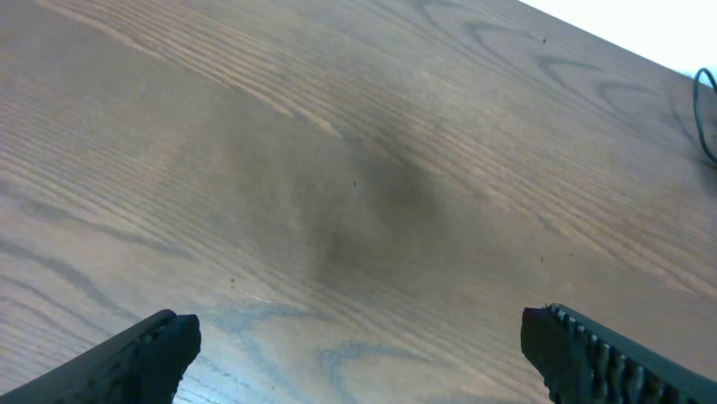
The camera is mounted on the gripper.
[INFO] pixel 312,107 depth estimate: 16 in
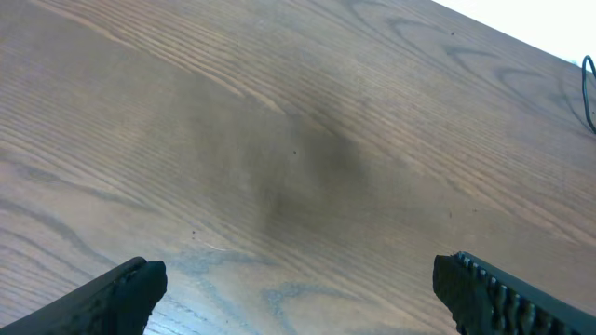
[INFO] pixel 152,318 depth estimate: 12 in
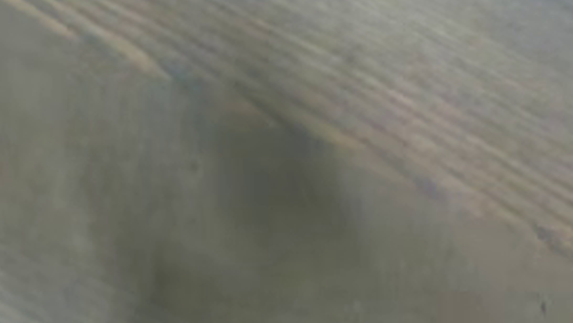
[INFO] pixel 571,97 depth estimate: 19 in
